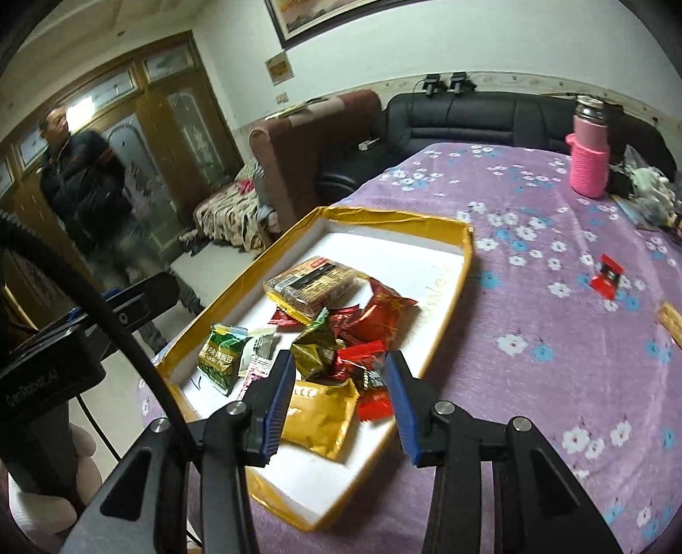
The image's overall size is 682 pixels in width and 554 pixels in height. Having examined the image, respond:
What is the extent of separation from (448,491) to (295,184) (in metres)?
1.423

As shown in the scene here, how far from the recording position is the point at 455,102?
45.18 inches

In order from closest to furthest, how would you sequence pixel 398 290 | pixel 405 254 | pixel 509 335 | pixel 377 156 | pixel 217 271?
pixel 509 335 < pixel 398 290 < pixel 405 254 < pixel 377 156 < pixel 217 271

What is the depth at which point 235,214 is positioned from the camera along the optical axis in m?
1.803

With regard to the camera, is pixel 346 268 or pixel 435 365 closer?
pixel 435 365

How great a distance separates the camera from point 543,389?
0.500 ft

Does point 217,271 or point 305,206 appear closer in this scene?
point 305,206

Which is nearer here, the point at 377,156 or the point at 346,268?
the point at 346,268

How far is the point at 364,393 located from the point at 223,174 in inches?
129.51

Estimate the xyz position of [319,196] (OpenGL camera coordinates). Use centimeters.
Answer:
(-12.3, 45.4, -145.6)

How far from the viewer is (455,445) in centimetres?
6.0

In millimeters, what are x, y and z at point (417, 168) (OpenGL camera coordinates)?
(164, 235, -525)

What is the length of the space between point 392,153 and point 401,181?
1.159 m

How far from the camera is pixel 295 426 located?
165 millimetres

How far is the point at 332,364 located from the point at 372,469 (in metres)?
0.090

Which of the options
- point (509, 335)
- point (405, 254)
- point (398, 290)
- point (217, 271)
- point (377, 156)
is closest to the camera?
point (509, 335)

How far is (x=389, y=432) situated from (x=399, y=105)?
171.6 centimetres

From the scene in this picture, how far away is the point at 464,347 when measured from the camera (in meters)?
0.207

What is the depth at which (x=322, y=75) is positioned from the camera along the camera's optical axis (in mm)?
1696

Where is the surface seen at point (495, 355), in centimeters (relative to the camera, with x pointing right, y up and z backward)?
(13.0, -6.5, -19.1)

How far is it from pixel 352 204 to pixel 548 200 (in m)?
0.340

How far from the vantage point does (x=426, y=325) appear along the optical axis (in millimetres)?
235

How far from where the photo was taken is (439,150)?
0.592m
